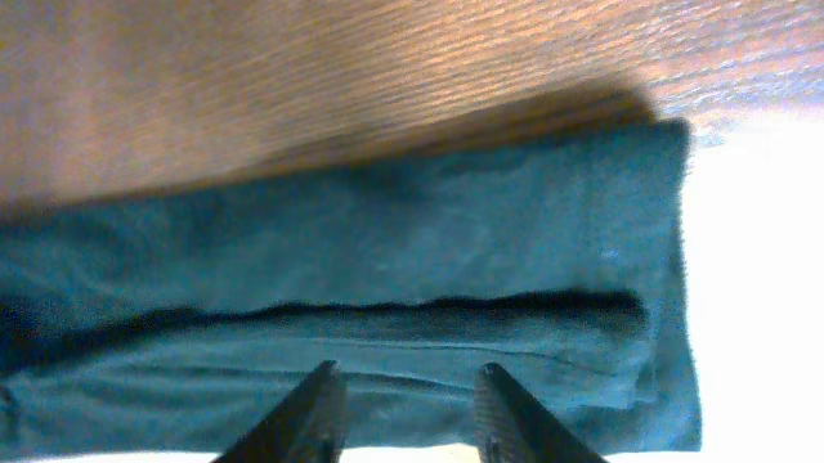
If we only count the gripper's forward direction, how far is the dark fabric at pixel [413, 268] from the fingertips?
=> Approx. 0.071 m
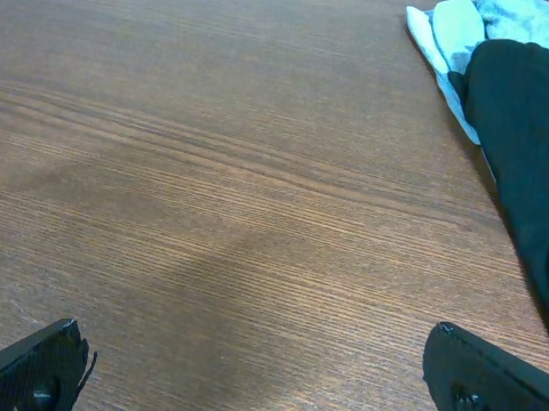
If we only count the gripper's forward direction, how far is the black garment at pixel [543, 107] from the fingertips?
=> Approx. 0.216 m
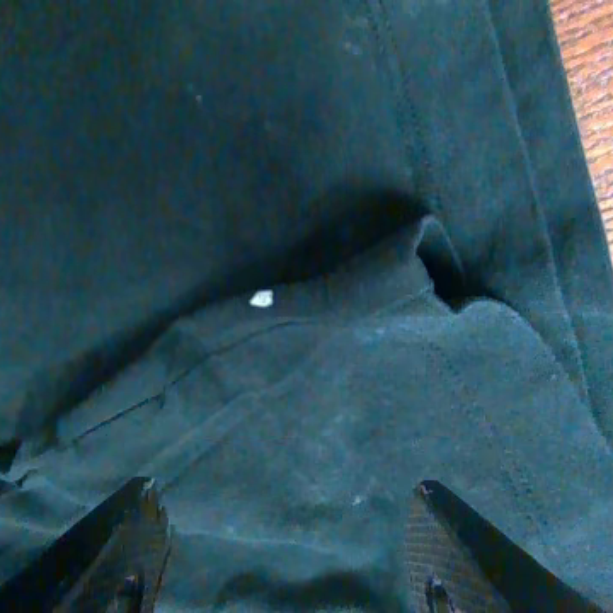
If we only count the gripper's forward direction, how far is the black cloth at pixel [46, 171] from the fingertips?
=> Approx. 0.097 m
